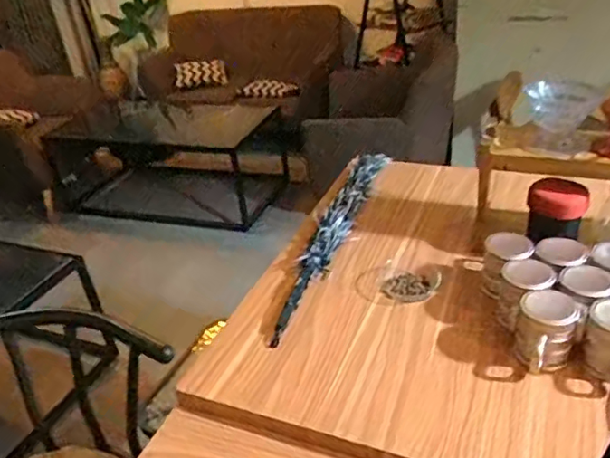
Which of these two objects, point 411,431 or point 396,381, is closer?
point 411,431

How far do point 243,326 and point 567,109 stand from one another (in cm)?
60.1

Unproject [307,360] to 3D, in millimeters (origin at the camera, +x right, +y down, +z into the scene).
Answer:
(3, 193, 804)

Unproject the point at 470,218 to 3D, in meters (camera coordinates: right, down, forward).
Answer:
(0.330, -0.021, 1.099)

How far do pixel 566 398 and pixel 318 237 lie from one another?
0.485m

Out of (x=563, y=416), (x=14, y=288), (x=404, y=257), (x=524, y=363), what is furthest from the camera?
(x=14, y=288)

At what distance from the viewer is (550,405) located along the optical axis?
698 millimetres

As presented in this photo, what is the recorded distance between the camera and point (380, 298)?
90.9 cm

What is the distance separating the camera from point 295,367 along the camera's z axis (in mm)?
793

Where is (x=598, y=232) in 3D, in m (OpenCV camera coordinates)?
(0.529, 0.006, 0.990)

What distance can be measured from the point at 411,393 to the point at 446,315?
15.6 centimetres

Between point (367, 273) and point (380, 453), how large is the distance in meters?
0.343

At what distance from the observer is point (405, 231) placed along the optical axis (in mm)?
1153

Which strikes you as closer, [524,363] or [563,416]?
[563,416]

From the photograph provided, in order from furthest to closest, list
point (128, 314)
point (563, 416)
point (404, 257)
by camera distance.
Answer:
point (128, 314), point (404, 257), point (563, 416)

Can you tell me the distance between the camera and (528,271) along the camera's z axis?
790 millimetres

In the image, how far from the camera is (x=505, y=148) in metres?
0.878

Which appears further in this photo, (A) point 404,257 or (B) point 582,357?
(A) point 404,257

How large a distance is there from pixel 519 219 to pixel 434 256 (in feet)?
0.747

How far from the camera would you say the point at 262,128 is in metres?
2.848

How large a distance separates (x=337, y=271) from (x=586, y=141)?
45.5cm

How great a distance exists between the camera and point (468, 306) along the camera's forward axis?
2.782 feet

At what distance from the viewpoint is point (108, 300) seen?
2536mm
